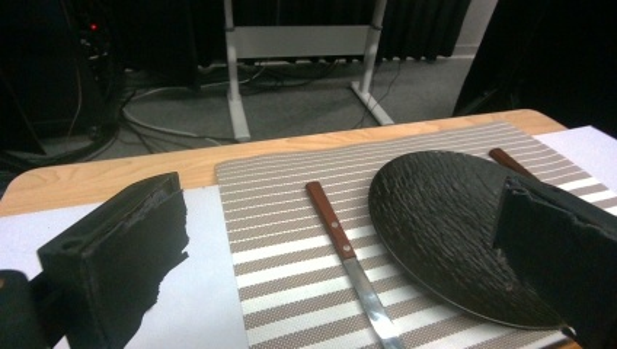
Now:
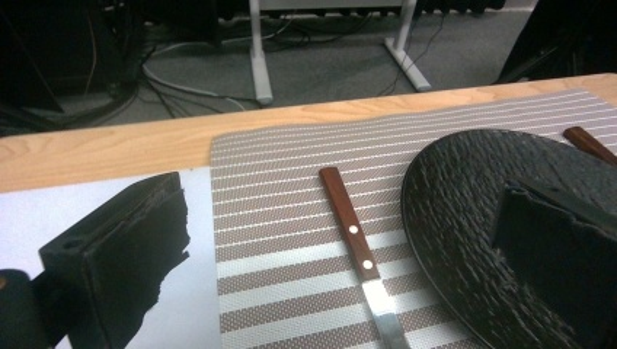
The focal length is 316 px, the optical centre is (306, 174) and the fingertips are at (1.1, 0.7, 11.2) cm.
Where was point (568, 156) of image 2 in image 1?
[490, 169]
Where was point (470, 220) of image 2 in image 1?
[420, 215]
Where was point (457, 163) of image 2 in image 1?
[409, 176]
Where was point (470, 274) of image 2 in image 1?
[421, 250]
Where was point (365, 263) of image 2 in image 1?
[345, 247]
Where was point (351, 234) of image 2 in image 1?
[333, 228]
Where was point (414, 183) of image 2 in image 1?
[377, 190]
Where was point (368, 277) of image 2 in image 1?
[348, 256]
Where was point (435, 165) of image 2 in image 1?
[393, 177]
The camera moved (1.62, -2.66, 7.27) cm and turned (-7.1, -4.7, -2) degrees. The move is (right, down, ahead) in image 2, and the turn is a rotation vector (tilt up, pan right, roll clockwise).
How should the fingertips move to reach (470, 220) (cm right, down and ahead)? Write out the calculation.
Same point in image 1: (420, 215)
Lens distortion: small
With the camera's turn undone = (420, 215) rotated by (7.1, 4.7, 2) degrees = (448, 181)
Disparity in y = 181 - 220 = -39 px
Pixels from centre = 181 - 174 = 7 px
Depth = (focal length * move down - pixels from centre * move ahead) / disparity = (316 * (-2.66) - 7 * 7.27) / (-39) = (-840.56 - 50.89) / (-39) = -891.45 / (-39) = 22.9 cm
Right of the camera = (x - centre x) * depth / focal length = (470 - 306) * 22.9 / 316 = 11.9 cm
Down from the camera = (y - centre y) * depth / focal length = (220 - 174) * 22.9 / 316 = 3.3 cm
From the fingertips = (right, down, depth) - fingertips = (11.9, 3.3, 22.9) - (1.1, 0.7, 11.2) = (10.8, 2.6, 11.7) cm
Is that point where the fingertips would close? no
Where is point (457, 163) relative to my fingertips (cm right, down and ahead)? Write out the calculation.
Same point in image 1: (409, 176)
Lens distortion: small
With the camera's turn undone = (409, 176) rotated by (7.1, 4.7, 2) degrees = (440, 140)
Disparity in y = 140 - 163 = -23 px
Pixels from centre = 140 - 174 = -34 px
Depth = (focal length * move down - pixels from centre * move ahead) / disparity = (316 * (-2.66) - (-34) * 7.27) / (-23) = (-840.56 - (-247.18)) / (-23) = -593.38 / (-23) = 25.8 cm
Right of the camera = (x - centre x) * depth / focal length = (457 - 306) * 25.8 / 316 = 12.3 cm
Down from the camera = (y - centre y) * depth / focal length = (163 - 174) * 25.8 / 316 = -0.9 cm
From the fingertips = (right, down, depth) - fingertips = (12.3, -0.9, 25.8) - (1.1, 0.7, 11.2) = (11.2, -1.6, 14.6) cm
Is that point where the fingertips would close? no
